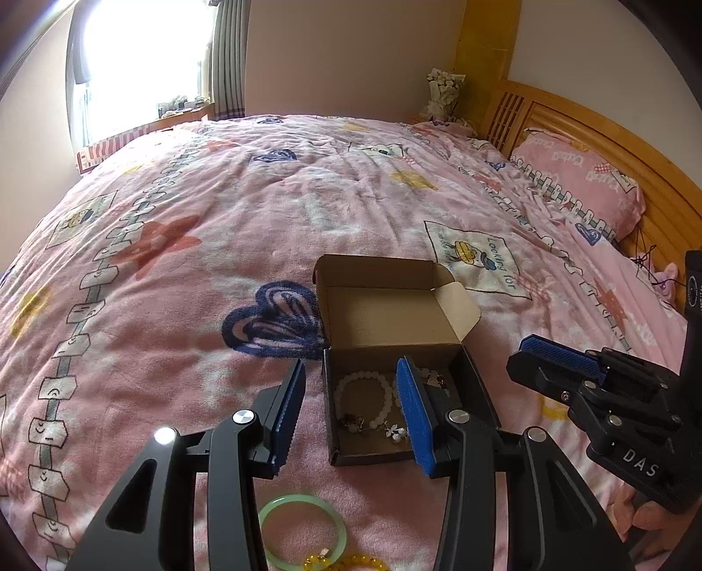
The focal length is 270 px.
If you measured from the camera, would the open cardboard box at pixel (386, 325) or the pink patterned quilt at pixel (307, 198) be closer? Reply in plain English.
The open cardboard box is the nearer one.
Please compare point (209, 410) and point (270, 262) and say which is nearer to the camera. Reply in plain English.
Point (209, 410) sits closer.
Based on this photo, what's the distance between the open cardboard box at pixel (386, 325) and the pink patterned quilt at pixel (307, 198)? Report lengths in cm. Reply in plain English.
Straight line: 32.4 cm.
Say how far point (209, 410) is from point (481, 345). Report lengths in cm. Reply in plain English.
My estimate is 30.8 cm.
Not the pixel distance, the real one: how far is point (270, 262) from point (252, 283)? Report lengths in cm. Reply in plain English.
That's roughly 4.1 cm.
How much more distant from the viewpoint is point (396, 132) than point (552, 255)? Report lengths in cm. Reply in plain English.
That's about 51.6 cm.
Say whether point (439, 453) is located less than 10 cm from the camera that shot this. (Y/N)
Y
